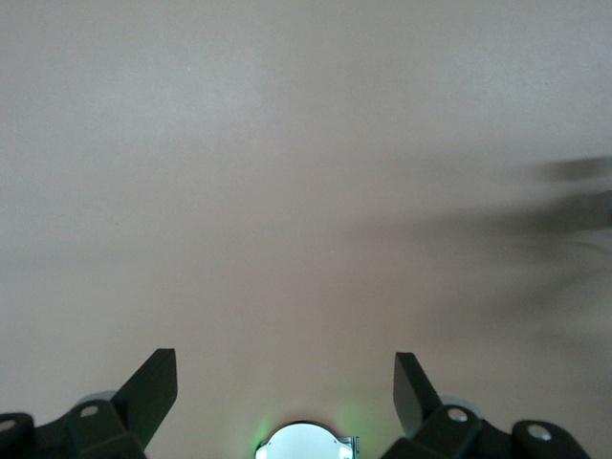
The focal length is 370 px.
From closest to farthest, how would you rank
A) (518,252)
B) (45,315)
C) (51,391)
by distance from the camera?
(518,252) < (45,315) < (51,391)

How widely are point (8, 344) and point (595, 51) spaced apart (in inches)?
41.59

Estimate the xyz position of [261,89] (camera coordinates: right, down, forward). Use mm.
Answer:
(-69, -209, 535)

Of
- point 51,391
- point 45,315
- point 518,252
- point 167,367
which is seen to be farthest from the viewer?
point 51,391

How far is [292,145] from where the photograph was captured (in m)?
0.557

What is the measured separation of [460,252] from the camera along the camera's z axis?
0.598 metres

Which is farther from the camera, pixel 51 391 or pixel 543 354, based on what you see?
pixel 51 391

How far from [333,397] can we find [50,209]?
1.907 ft

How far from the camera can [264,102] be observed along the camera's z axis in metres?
0.541

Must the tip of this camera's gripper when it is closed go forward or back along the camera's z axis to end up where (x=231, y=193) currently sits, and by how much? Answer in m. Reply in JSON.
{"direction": "forward", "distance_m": 0.415}

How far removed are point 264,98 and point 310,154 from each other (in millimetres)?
104

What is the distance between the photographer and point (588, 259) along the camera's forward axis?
1.958ft

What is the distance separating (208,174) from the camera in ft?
1.875

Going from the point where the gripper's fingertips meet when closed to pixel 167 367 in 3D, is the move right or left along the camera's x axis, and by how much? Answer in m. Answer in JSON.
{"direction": "left", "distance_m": 0.045}

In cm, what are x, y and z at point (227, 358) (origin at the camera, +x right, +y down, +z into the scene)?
(-14.7, 22.3, 66.4)

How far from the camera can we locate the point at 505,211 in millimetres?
578

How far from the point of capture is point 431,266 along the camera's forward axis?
1.988ft

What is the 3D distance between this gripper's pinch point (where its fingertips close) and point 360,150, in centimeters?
44.4

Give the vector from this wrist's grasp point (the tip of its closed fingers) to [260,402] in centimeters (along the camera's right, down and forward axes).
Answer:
(-8.0, 25.2, 52.5)

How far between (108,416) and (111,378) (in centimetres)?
68.9

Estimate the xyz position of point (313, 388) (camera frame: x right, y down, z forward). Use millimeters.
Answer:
(8, 284, 678)

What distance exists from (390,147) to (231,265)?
31.4 centimetres

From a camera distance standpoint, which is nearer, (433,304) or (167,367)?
(167,367)

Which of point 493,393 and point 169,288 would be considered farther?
point 493,393

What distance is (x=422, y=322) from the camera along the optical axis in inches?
25.00

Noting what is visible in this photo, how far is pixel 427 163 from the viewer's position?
1.836 feet

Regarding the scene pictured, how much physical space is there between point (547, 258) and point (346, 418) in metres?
0.452
